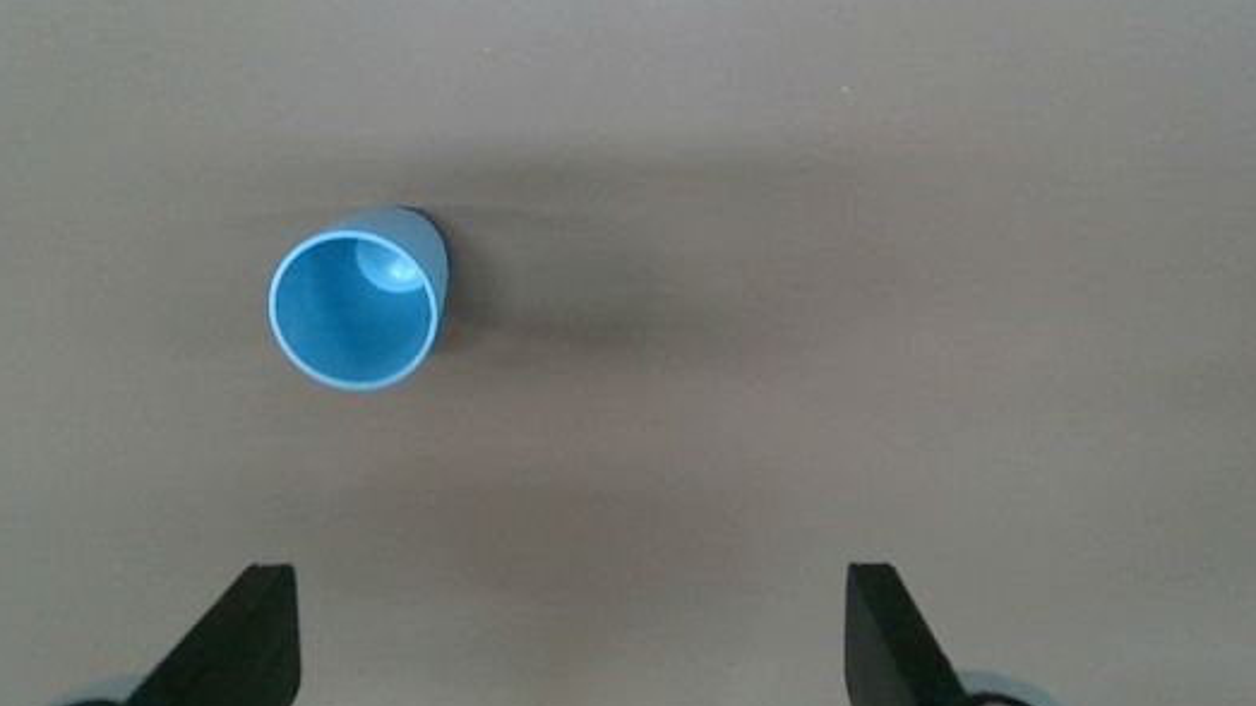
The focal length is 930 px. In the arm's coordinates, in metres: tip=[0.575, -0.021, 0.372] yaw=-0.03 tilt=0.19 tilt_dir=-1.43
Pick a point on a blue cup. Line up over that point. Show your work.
Blue cup: at (356, 294)
Going straight down, the gripper lands at: (592, 158)
Gap right in the image ≈ -0.136 m
Gap up in the image ≈ -0.072 m
Image right, in the arm's axes = (cos(yaw), sin(yaw)) = (cos(-0.03), sin(-0.03)) = (1.000, -0.030)
Image up, in the arm's axes = (-sin(yaw), cos(yaw)) = (0.030, 1.000)
Move = gap right × image right + gap up × image up = -0.136 × (1.000, -0.030) + (-0.072) × (0.030, 1.000) = (-0.138, -0.068) m
Target = tip + move = (0.575, -0.021) + (-0.138, -0.068) = (0.437, -0.089) m
Distance to move = √((-0.138)² + (-0.068)²) = 0.154 m
Lined up before moving (within 0.02 m)? 0.154 ≥ 0.02, so no
